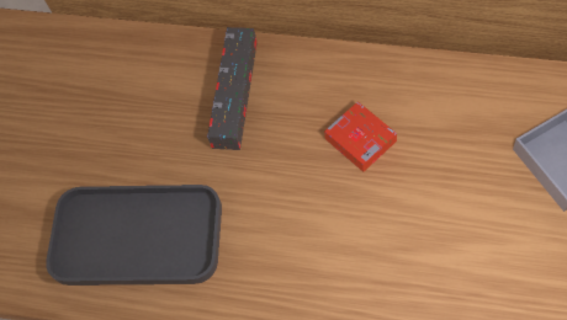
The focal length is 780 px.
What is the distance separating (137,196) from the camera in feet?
3.917

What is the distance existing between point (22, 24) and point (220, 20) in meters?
0.535

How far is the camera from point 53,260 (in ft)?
3.797

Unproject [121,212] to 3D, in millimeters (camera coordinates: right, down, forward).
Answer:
(-241, 78, 1184)

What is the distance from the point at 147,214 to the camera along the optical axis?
117.8 cm

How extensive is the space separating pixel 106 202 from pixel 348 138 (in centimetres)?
37.6

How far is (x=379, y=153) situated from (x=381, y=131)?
3.4cm

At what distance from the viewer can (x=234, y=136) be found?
1.181m

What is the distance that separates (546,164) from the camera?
114.3cm

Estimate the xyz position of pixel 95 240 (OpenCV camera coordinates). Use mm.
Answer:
(-275, 119, 1168)

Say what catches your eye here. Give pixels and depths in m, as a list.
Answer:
- box (232,89): 1.220 m
- tray (134,235): 1.164 m

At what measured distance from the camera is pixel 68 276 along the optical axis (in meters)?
1.146

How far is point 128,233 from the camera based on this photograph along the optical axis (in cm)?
116.7

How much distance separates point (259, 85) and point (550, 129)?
0.461 meters

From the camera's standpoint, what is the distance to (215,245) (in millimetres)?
1124
